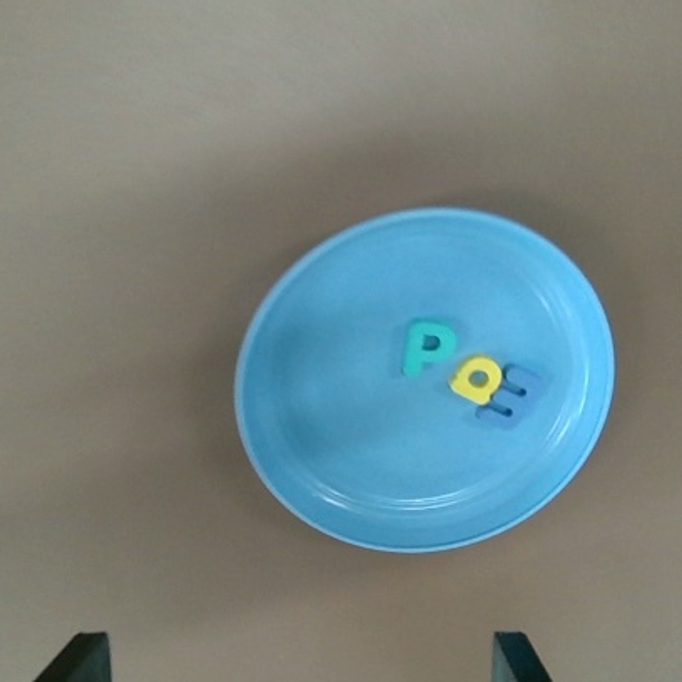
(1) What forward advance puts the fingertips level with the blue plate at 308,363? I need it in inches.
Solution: 7.4 in
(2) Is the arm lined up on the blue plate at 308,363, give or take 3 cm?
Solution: no
